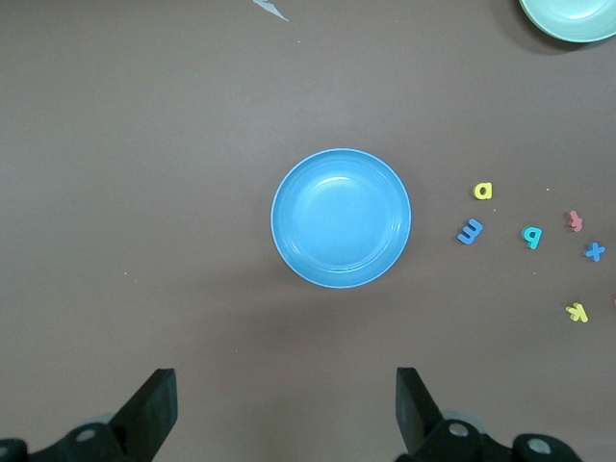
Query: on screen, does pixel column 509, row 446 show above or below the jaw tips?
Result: below
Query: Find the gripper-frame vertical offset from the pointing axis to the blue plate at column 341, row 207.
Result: 0.069 m up
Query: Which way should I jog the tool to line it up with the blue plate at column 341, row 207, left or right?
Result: right
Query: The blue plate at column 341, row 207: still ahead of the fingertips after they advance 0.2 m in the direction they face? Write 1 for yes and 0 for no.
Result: 1
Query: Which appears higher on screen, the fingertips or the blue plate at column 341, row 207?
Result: the blue plate at column 341, row 207
